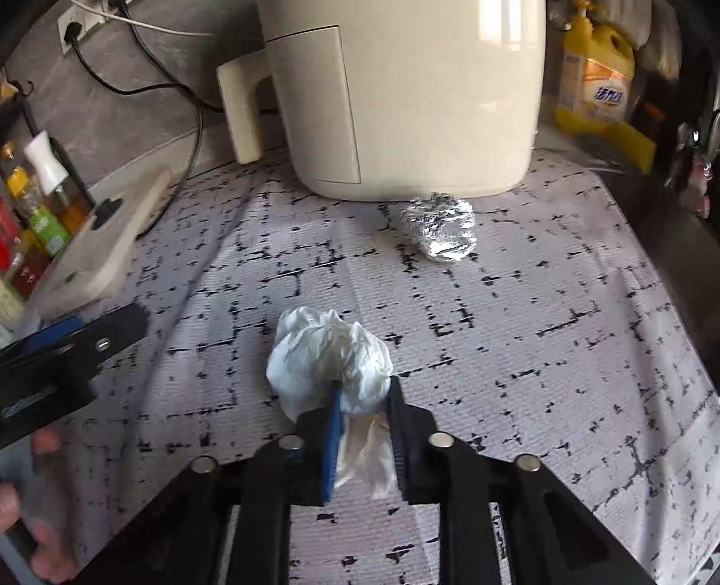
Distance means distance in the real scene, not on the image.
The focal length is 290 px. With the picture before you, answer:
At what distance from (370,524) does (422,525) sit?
0.072ft

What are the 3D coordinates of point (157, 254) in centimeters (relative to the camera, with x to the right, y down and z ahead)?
(-19.1, -3.9, 22.5)

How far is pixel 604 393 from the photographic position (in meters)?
0.11

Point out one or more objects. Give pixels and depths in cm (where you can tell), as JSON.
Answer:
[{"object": "crumpled white paper tissue", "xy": [327, 356], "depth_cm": 12.1}, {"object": "big cream air fryer", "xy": [400, 82], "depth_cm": 13.3}, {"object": "crumpled silver foil ball", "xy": [440, 229], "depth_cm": 15.4}, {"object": "yellow detergent jug", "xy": [594, 77]}]

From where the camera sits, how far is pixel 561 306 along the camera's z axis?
0.470 ft

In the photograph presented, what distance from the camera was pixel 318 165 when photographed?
0.19 metres

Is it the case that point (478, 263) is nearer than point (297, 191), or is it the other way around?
point (478, 263)

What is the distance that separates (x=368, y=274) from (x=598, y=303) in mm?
151

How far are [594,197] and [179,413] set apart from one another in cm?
35.0

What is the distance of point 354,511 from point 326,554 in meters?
0.03

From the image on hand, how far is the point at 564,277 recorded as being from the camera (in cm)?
15.4

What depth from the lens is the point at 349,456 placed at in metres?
0.10

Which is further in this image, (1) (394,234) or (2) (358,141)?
(1) (394,234)

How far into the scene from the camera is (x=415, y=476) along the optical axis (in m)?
0.06

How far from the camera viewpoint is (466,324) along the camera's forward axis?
5.78 inches

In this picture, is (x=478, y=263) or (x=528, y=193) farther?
(x=528, y=193)

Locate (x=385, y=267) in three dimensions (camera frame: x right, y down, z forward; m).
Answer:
(0.016, -0.015, 0.177)

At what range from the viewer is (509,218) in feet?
0.62
